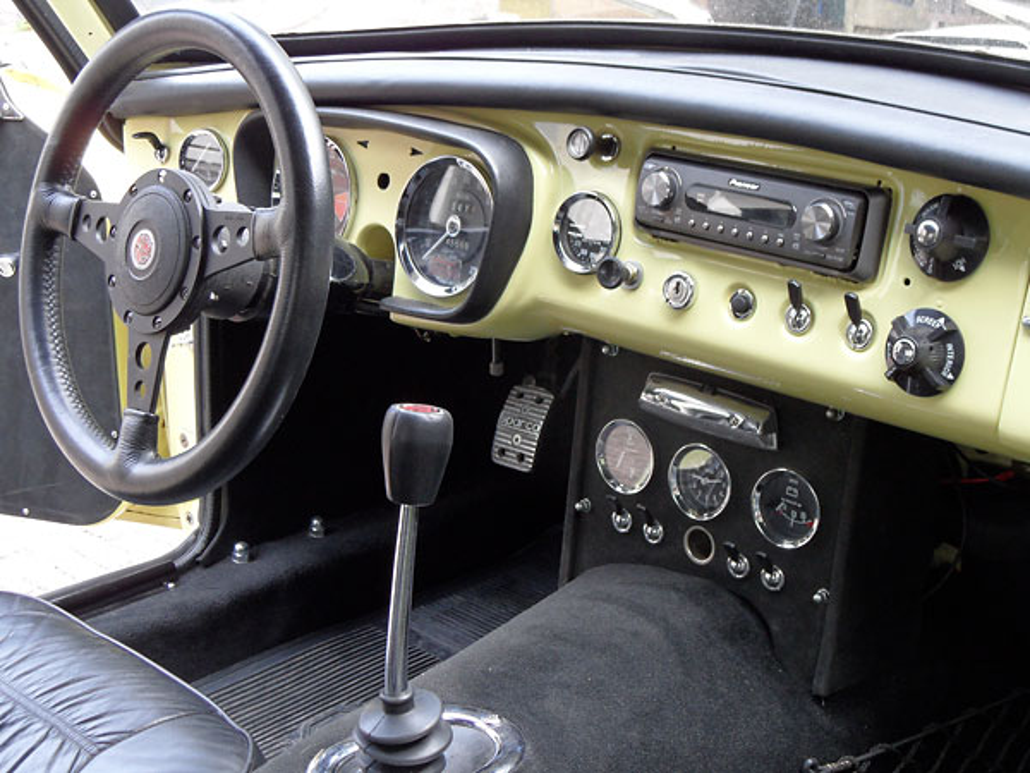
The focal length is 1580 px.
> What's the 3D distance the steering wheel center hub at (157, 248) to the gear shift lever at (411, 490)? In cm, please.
28.3 cm.
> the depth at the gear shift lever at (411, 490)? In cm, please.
106.1 cm.
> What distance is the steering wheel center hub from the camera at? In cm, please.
117.1 cm.
